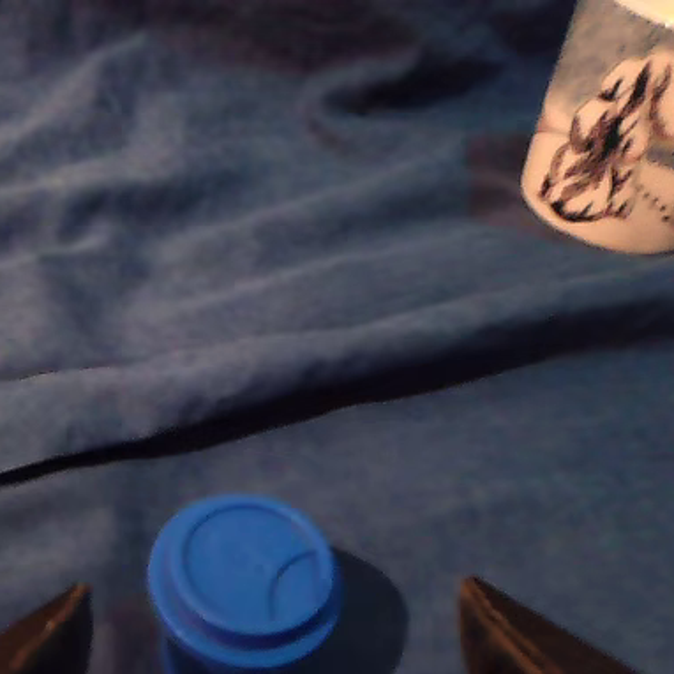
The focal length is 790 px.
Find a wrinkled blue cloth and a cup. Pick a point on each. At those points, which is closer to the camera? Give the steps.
Wrinkled blue cloth: pixel (41, 274), depth ≈ 23.6 cm
Cup: pixel (244, 583), depth ≈ 14.2 cm
Comparison: 14.2 < 23.6
Closer to the camera: cup
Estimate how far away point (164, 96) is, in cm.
31.2
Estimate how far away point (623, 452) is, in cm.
22.4
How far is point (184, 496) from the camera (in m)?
0.197
